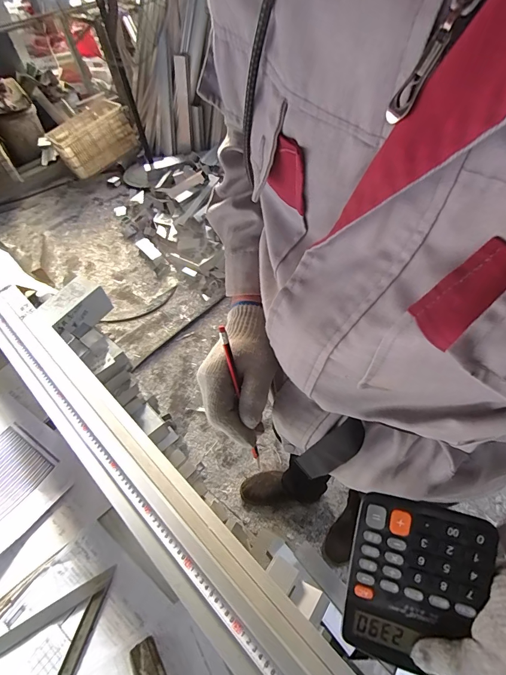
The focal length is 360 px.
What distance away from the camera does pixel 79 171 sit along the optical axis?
7.602 ft

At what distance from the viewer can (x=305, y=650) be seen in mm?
460

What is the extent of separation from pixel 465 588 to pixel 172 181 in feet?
7.339

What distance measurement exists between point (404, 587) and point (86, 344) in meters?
0.961

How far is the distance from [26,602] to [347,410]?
1.974ft

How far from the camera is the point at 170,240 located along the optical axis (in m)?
1.887

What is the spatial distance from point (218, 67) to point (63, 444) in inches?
26.84

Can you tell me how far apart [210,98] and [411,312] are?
216mm

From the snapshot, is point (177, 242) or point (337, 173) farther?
point (177, 242)

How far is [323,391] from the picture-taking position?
268 millimetres

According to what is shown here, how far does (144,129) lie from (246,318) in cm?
248.4

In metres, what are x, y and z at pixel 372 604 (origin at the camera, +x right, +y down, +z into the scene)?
(0.114, 0.255, 0.326)

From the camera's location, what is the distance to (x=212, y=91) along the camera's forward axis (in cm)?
26.6

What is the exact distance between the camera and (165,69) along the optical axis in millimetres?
2173

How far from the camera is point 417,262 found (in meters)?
0.183

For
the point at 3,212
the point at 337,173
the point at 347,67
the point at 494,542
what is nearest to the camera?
the point at 347,67

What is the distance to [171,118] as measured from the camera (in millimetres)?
2305

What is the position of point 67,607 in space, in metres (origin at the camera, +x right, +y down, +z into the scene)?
(-0.276, 0.402, 0.519)

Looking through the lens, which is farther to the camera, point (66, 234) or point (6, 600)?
point (66, 234)

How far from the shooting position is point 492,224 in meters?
0.152

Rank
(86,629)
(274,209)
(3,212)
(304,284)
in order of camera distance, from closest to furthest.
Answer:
(304,284) < (274,209) < (86,629) < (3,212)

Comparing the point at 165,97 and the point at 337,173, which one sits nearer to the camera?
the point at 337,173

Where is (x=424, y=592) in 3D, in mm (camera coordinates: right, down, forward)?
(156, 232, 311)
